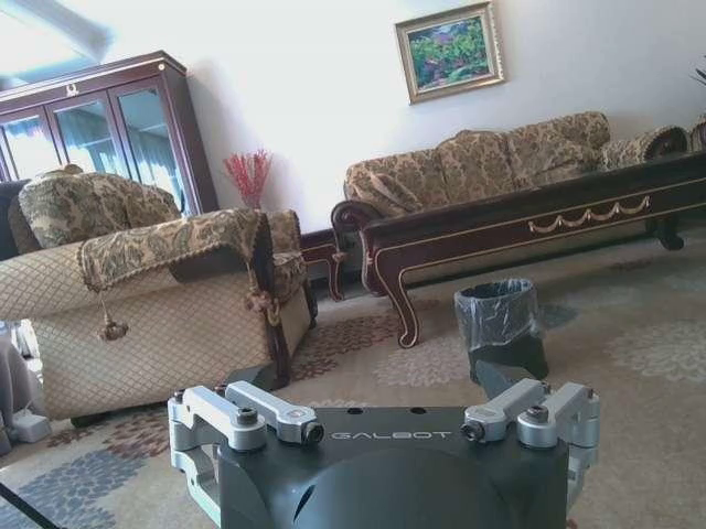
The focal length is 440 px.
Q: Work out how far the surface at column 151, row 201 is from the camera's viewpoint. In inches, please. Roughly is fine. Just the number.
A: 83
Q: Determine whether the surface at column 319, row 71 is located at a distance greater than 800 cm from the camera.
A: Nope.
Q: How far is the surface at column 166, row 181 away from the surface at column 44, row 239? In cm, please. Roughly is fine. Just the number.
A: 202
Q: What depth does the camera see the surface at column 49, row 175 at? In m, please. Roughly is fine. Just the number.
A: 1.53
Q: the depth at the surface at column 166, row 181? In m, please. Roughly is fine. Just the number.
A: 3.40
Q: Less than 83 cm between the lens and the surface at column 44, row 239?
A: Nope.
